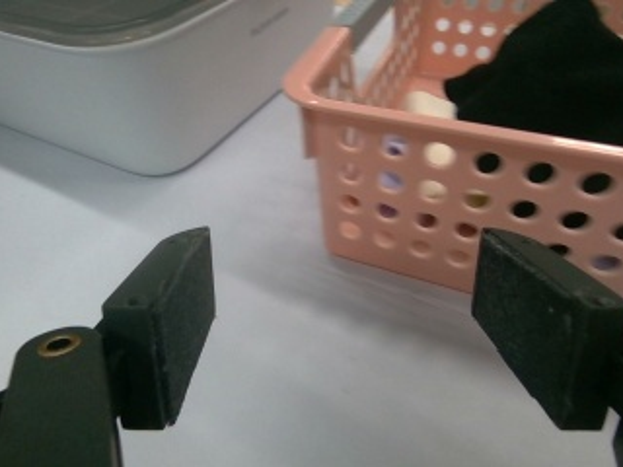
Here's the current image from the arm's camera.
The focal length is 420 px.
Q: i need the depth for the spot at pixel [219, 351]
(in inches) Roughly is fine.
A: 7 inches
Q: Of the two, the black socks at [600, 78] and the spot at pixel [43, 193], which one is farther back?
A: The spot at pixel [43, 193]
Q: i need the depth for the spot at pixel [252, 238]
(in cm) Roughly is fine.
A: 21 centimeters
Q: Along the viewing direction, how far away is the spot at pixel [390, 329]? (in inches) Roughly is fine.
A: 7 inches
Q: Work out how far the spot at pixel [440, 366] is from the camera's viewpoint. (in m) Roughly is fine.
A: 0.16 meters
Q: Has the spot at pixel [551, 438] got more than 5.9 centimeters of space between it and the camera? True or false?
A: True
